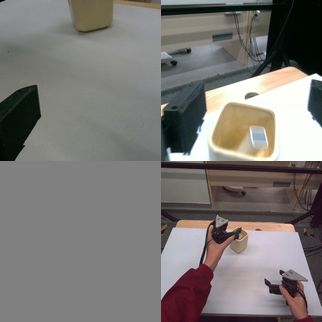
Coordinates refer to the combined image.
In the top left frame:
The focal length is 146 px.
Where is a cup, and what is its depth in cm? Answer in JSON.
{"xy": [91, 15], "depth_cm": 27.5}
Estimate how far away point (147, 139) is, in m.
0.141
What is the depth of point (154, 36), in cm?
26.8
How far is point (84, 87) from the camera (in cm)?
19.7
